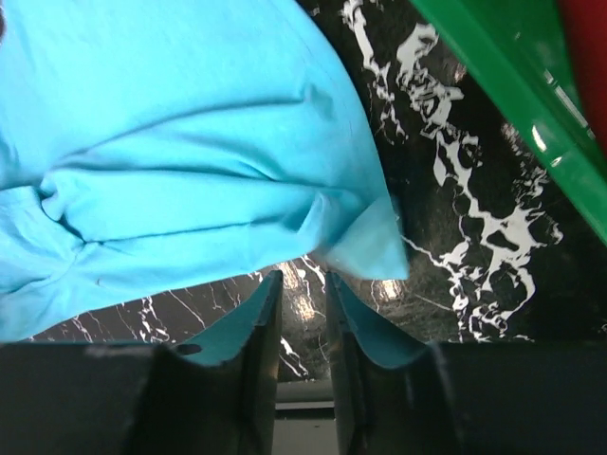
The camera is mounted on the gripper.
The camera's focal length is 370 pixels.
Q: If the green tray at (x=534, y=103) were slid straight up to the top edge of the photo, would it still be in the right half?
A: Yes
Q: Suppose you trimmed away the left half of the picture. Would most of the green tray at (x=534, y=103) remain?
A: Yes
